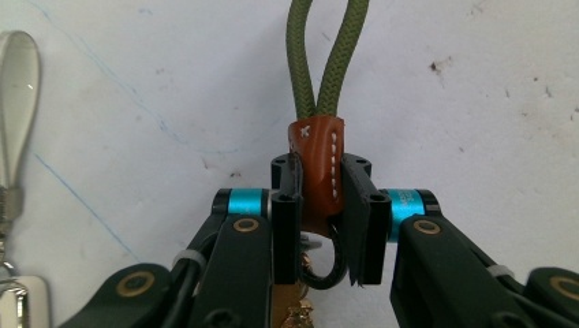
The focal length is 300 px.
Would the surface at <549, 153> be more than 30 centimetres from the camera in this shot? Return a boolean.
False
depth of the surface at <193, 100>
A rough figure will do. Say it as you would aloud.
Fifteen centimetres
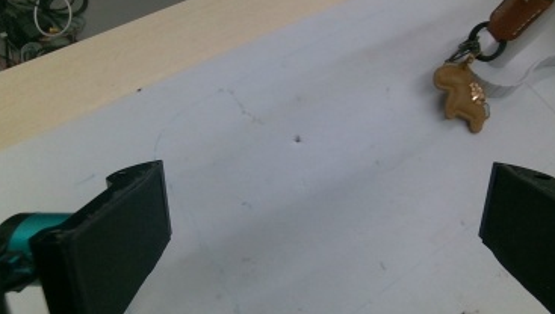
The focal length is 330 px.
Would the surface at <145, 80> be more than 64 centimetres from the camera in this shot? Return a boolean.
False
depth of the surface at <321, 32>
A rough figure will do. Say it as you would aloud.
Twenty-seven centimetres
